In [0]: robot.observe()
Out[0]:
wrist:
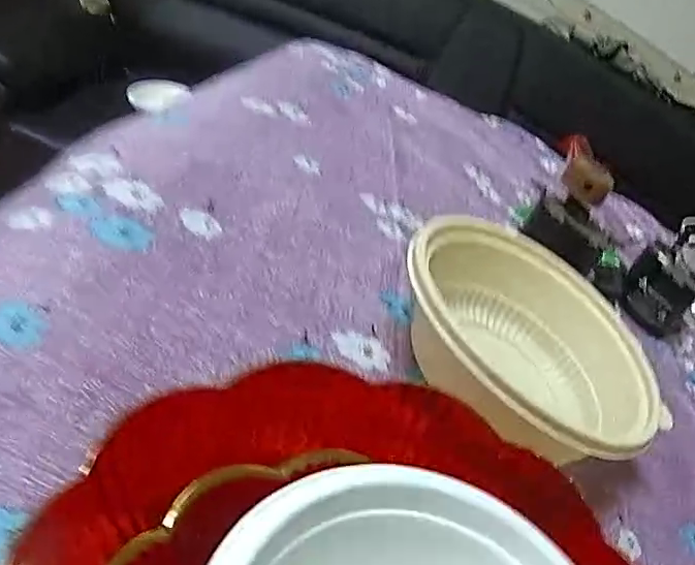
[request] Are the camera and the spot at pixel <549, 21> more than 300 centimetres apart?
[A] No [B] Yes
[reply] [A]
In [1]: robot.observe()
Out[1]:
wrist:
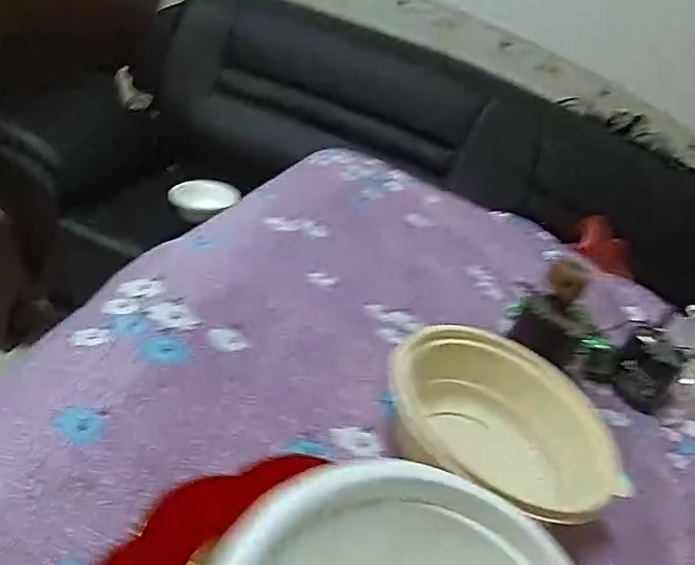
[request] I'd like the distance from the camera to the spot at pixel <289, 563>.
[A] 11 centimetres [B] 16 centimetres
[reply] [B]
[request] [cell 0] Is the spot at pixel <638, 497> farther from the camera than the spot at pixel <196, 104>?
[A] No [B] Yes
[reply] [A]
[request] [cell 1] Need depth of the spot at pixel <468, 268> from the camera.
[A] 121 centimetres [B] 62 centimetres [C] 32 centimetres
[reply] [B]
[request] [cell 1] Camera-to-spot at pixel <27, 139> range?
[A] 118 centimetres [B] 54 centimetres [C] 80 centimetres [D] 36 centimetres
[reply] [A]
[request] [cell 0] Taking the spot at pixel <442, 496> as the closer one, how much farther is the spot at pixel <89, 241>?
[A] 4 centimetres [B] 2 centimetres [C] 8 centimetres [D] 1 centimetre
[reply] [C]
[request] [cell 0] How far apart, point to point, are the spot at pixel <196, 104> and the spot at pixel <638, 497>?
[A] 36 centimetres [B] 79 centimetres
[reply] [A]
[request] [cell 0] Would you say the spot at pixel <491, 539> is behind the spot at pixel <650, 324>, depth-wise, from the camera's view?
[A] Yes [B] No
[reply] [B]
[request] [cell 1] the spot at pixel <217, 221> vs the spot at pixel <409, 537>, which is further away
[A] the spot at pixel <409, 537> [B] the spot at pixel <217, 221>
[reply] [B]
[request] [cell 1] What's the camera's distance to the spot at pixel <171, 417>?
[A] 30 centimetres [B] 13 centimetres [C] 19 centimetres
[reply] [A]
